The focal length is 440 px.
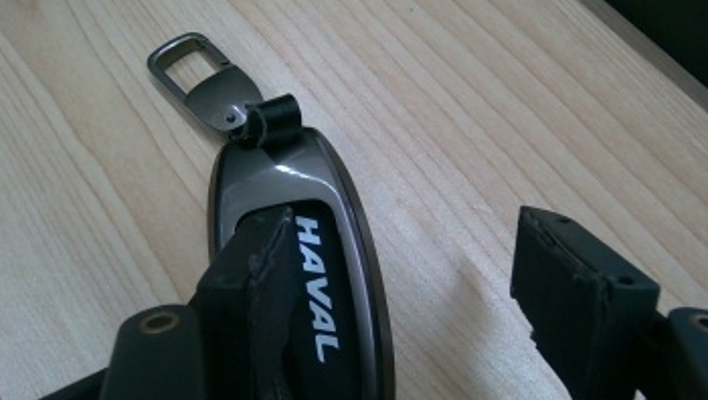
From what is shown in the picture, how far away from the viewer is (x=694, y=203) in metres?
0.132

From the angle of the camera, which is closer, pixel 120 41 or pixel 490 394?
pixel 490 394

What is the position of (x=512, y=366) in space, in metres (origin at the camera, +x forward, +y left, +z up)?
(0.116, -0.043, -0.045)

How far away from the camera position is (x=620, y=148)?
5.45 inches

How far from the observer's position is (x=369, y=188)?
0.133 metres

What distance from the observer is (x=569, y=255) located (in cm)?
7.5

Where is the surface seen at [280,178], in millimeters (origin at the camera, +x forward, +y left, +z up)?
(114, 19, 5)

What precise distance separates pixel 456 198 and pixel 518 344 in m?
0.045

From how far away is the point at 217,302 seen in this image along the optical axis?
6.5 centimetres

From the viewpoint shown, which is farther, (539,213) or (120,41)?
(120,41)

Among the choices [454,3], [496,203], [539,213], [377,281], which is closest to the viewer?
[539,213]

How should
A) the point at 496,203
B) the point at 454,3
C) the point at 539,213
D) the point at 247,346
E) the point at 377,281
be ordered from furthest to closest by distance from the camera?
the point at 454,3, the point at 496,203, the point at 377,281, the point at 539,213, the point at 247,346

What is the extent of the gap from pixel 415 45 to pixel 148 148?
0.306 ft

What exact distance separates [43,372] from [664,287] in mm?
173

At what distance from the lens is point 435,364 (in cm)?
11.6

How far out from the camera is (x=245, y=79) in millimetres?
136

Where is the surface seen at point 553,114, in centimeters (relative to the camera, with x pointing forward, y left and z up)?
(14.2, -6.5, 2.8)

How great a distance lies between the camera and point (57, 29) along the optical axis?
0.501 ft

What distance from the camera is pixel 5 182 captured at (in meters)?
0.133

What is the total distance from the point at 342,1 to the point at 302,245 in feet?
0.307

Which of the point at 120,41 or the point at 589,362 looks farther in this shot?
the point at 120,41
